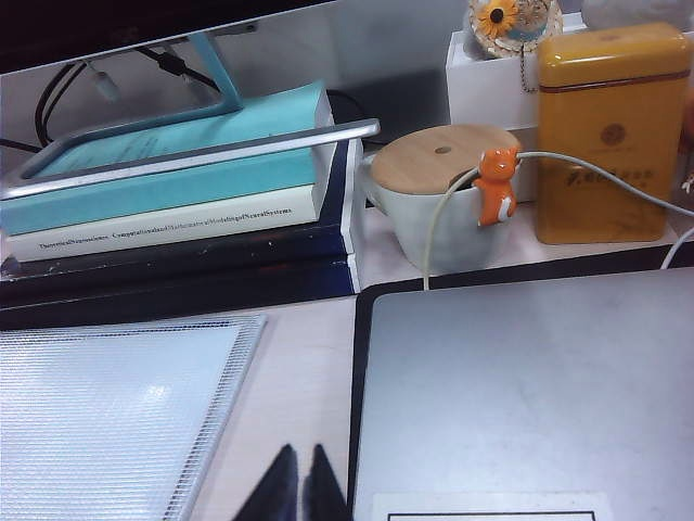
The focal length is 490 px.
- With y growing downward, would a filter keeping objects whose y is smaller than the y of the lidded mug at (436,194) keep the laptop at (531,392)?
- no
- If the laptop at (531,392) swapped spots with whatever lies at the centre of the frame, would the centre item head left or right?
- right
